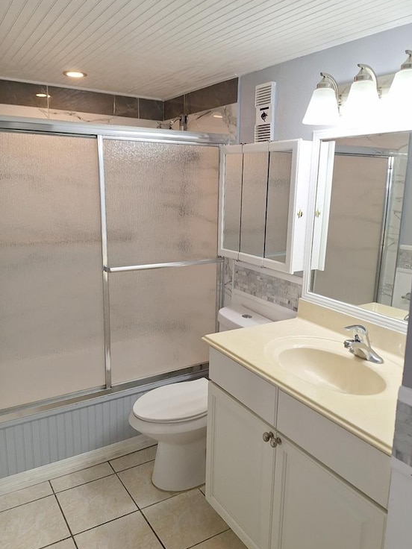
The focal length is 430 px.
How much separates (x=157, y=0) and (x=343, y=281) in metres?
1.28

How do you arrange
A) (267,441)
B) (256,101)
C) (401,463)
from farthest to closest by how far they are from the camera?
(256,101) > (267,441) > (401,463)

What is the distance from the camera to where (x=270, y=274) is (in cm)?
223

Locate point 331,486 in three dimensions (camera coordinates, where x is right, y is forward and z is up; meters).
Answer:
(0.36, 1.25, -0.61)

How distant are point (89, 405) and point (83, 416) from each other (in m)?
0.06

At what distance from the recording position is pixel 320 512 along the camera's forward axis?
1296mm

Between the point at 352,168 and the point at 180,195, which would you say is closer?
the point at 352,168

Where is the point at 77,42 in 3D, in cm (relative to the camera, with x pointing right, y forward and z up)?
(-55, 182, 99)

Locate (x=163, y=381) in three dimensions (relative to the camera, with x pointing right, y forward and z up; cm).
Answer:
(-25, 250, -62)

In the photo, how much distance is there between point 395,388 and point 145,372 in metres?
1.43

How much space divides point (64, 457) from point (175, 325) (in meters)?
0.89

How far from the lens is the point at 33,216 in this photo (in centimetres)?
195

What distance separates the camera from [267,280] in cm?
227

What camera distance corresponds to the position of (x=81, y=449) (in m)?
2.29

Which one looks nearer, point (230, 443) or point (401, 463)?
point (401, 463)

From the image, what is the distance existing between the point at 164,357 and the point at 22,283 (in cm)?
90

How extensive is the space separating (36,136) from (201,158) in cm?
87

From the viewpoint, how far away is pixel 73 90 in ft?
8.90

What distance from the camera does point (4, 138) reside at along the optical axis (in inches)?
72.0

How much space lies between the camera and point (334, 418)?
3.94 feet

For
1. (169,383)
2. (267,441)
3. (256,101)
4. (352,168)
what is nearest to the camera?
(267,441)

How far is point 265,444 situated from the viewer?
1499 millimetres
